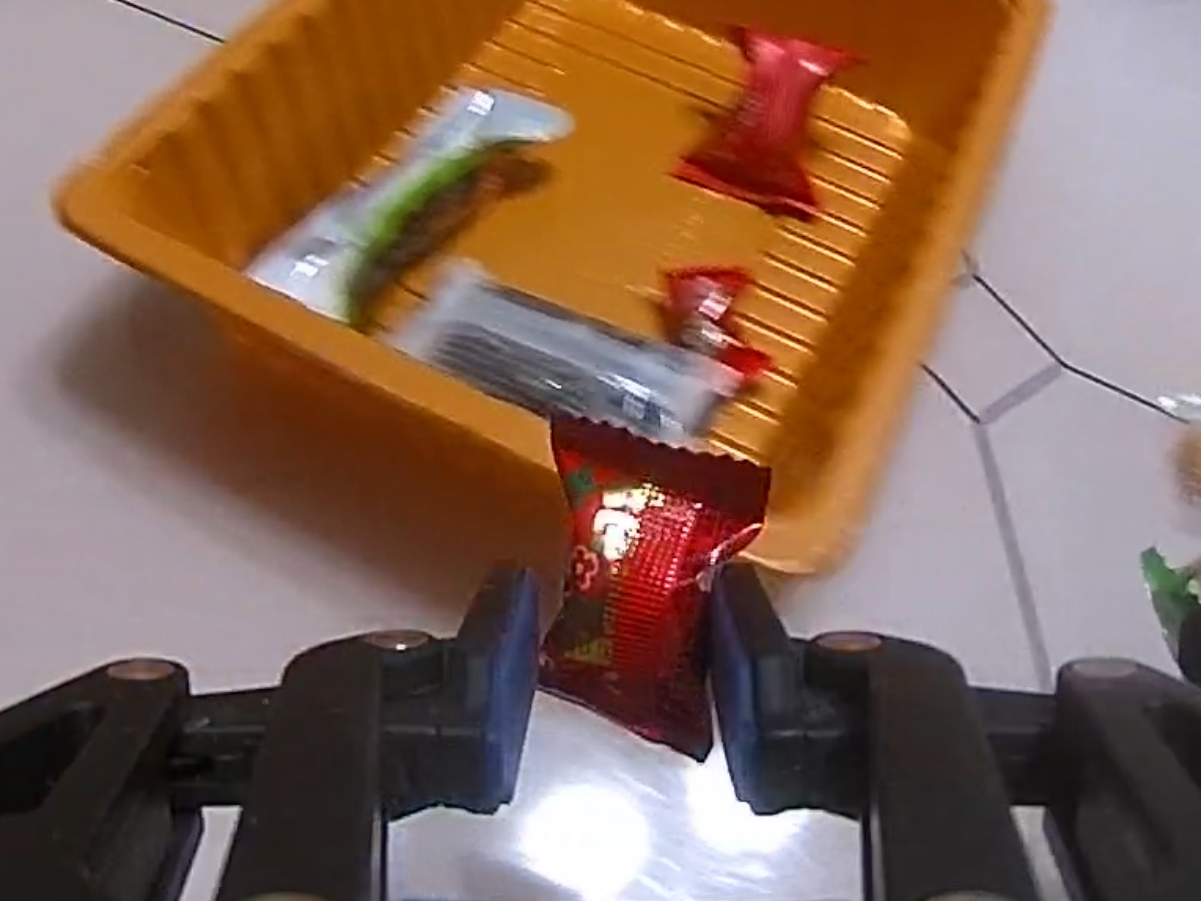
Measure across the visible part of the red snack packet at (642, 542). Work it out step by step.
Physical span ≈ 3.7 cm
Edges: (601, 714), (665, 448)
Span in the image = √((665 − 601)² + (714 − 448)²) = 274 px
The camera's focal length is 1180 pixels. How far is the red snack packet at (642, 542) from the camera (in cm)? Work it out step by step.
Distance = focal length × physical span ÷ span in the image = 1180 × 3.7 ÷ 274 = 15.9 cm
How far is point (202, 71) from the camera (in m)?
0.32
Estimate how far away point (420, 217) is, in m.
0.35
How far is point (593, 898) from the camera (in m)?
0.25
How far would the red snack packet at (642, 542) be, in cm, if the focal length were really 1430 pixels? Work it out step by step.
Distance = focal length × physical span ÷ span in the image = 1430 × 3.7 ÷ 274 = 19.3 cm
